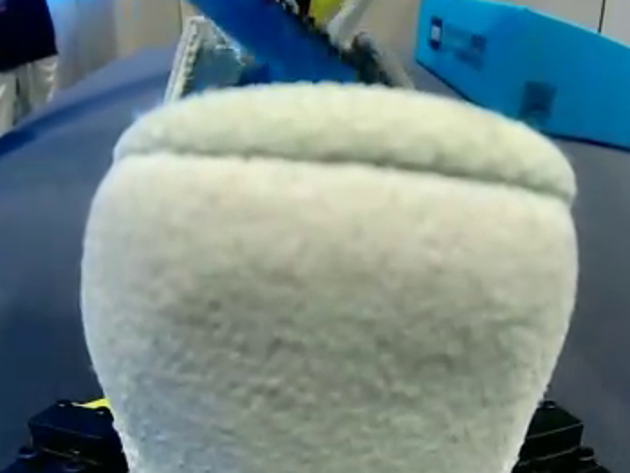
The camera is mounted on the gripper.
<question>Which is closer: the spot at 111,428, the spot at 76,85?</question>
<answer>the spot at 111,428</answer>
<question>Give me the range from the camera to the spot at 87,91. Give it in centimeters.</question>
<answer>approx. 51.1 centimeters</answer>
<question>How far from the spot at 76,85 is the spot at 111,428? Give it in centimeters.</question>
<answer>approx. 69.9 centimeters</answer>
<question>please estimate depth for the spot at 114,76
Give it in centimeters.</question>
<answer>approx. 57.5 centimeters</answer>
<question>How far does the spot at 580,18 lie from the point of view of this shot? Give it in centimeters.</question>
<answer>approx. 131.3 centimeters</answer>
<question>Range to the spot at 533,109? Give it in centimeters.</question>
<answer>approx. 36.0 centimeters</answer>
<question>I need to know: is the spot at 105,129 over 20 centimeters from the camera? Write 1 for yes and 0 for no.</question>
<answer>1</answer>
